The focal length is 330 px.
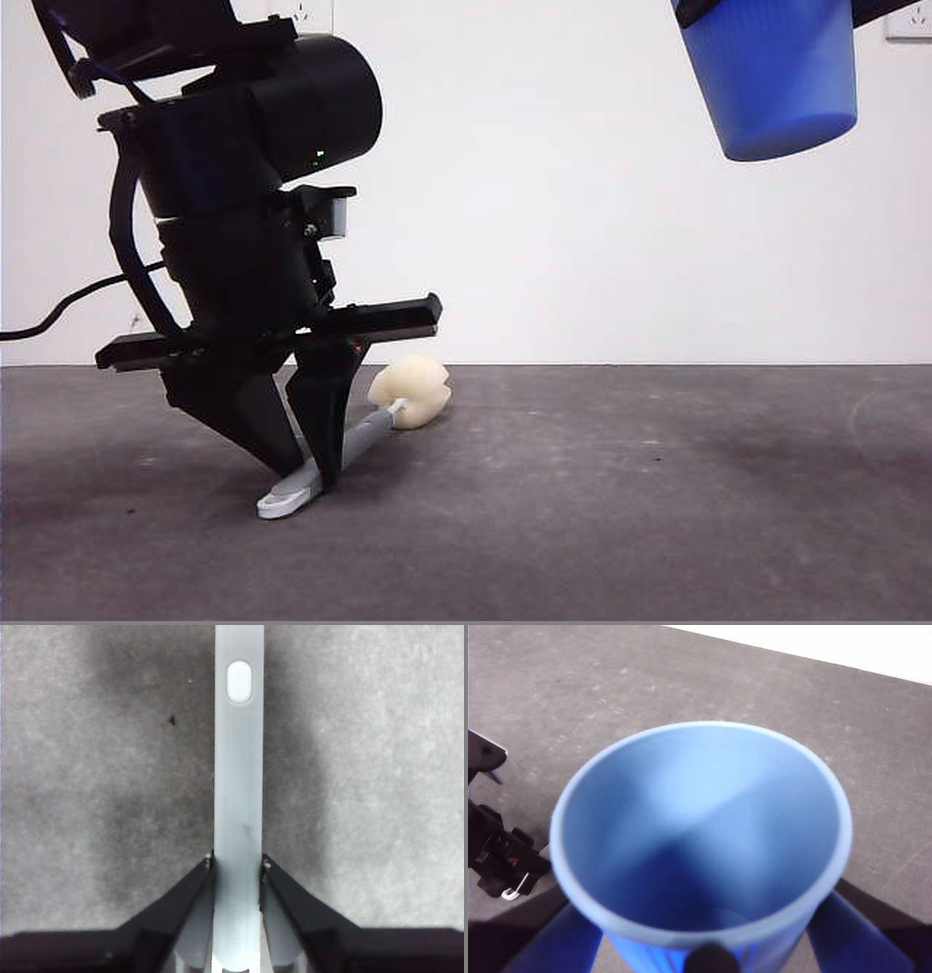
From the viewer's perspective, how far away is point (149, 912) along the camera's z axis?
0.09 meters

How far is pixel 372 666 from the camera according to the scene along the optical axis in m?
0.15

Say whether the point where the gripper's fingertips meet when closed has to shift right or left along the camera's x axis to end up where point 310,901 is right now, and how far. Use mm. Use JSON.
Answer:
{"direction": "right", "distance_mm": 21}

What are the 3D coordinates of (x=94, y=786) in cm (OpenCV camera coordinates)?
(-5.8, -0.5, 13.4)

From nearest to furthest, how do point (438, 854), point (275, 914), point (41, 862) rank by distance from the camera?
1. point (275, 914)
2. point (41, 862)
3. point (438, 854)

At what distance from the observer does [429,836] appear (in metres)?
0.15

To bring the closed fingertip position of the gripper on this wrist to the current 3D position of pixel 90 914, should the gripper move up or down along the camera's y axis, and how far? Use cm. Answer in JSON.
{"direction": "down", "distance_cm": 1.8}

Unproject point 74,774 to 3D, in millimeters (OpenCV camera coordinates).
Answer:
(-66, -10, 134)

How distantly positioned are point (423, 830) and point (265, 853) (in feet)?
0.24

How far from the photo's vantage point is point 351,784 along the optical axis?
0.15 m

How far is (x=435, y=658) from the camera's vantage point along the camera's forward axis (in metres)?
0.16

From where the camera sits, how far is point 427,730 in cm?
15.4

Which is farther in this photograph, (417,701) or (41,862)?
(417,701)

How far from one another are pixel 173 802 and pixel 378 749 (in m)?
0.10

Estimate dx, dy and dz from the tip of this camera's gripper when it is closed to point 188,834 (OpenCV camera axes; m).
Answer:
(-0.020, -0.012, 0.004)

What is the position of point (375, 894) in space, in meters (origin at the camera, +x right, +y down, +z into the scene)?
(0.061, 0.042, 0.145)

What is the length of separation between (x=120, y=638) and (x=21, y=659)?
0.04m

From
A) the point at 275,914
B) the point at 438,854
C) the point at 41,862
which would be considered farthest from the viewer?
the point at 438,854

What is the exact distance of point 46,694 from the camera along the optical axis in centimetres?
13.5

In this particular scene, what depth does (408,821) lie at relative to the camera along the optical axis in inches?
5.90

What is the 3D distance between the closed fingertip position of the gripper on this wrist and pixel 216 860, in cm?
1.6

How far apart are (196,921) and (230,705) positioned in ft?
0.24

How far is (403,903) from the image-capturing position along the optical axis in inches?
5.77

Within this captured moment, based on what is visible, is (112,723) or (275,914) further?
(112,723)

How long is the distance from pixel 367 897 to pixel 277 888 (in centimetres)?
6.5

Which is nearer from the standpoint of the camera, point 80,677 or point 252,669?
point 252,669

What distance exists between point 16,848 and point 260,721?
10.5 centimetres
